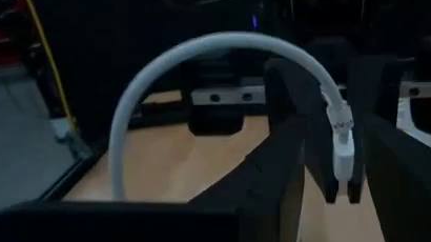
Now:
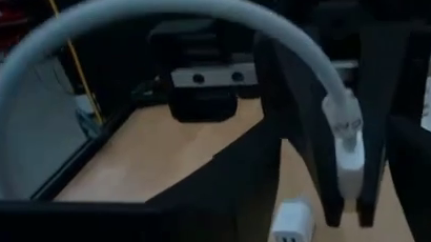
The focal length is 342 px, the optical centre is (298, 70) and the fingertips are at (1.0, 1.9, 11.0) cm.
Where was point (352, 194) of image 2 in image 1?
[345, 176]
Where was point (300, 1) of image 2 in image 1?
[300, 37]
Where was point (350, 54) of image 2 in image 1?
[339, 79]
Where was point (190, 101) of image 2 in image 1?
[205, 117]
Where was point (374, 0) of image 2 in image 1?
[355, 38]
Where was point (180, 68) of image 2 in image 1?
[199, 89]
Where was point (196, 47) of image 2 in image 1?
[214, 72]
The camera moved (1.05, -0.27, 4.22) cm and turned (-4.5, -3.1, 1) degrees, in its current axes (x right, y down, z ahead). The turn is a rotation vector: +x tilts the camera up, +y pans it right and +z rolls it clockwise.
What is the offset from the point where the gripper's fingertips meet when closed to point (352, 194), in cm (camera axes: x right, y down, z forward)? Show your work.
In image 1: (345, 176)
Lens distortion: small
With the camera's turn undone = (345, 176) rotated by (4.5, 3.1, -1) degrees = (364, 147)
Shift in y = 147 - 194 = -47 px
Pixels from centre = 147 - 70 = 77 px
Depth = (focal length * move down - pixels from centre * move ahead) / shift = (342 * (-0.27) - 77 * 4.22) / (-47) = (-92.34 - 324.94) / (-47) = -417.28 / (-47) = 8.9 cm
Right of the camera = (x - centre x) * depth / focal length = (352 - 298) * 8.9 / 342 = 1.4 cm
Down from the camera = (y - centre y) * depth / focal length = (194 - 70) * 8.9 / 342 = 3.2 cm
From the fingertips = (right, down, depth) - fingertips = (1.4, 3.2, 8.9) - (1.0, 1.9, 11.0) = (0.4, 1.3, -2.1) cm
Between the fingers? yes
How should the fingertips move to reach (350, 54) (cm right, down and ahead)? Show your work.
In image 1: (339, 79)
Lens distortion: small
With the camera's turn undone = (339, 79) rotated by (4.5, 3.1, -1) degrees = (358, 51)
Shift in x = 358 - 350 = 8 px, too small to triangulate
Depth by eye: about 16.8 cm
Right of the camera = (x - centre x) * depth / focal length = (350 - 298) * 16.8 / 342 = 2.6 cm
Down from the camera = (y - centre y) * depth / focal length = (54 - 70) * 16.8 / 342 = -0.8 cm
From the fingertips = (right, down, depth) - fingertips = (2.6, -0.8, 16.8) - (1.0, 1.9, 11.0) = (1.6, -2.7, 5.8) cm
Between the fingers? no
